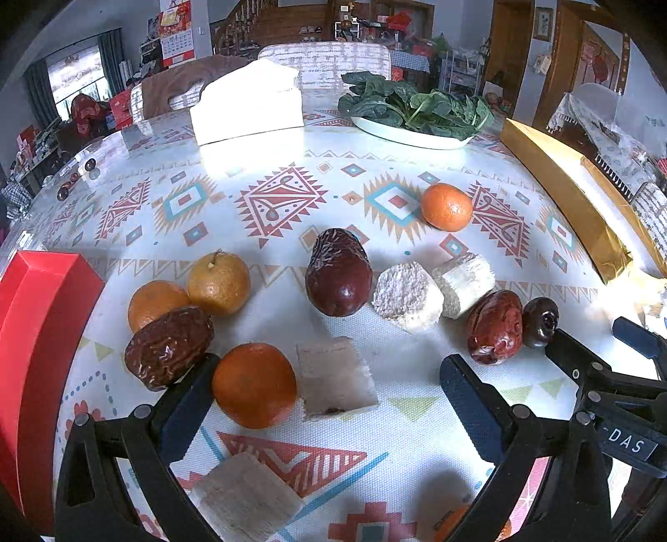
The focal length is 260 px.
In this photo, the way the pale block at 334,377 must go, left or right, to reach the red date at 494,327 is right.
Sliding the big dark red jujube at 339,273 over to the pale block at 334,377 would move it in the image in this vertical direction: down.
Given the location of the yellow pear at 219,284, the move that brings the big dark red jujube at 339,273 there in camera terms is 5.5 centimetres left, 0.5 centimetres down and 0.1 centimetres back.
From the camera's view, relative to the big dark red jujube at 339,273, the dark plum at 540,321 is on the right.
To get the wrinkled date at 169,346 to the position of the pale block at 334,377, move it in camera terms 6.1 centimetres right, 0.8 centimetres down and 0.2 centimetres forward.
